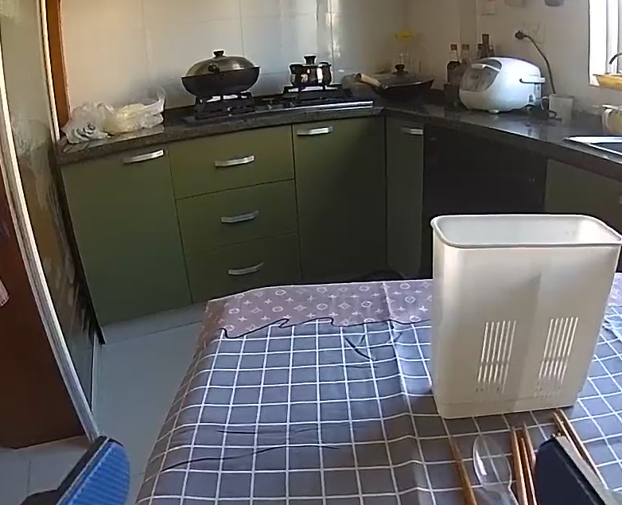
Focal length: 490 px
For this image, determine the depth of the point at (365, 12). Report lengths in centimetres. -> about 230.4 centimetres
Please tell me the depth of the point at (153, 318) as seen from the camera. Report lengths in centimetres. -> about 193.3 centimetres
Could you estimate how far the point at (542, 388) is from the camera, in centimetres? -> about 35.9 centimetres
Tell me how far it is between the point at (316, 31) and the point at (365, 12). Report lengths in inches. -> about 11.5 inches
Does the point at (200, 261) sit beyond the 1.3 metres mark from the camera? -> yes
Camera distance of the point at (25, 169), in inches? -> about 47.5 inches
